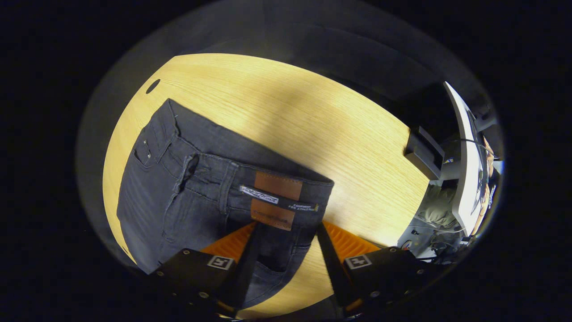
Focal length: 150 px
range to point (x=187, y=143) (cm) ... 16.7
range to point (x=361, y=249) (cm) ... 7.4
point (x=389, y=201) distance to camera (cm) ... 15.6
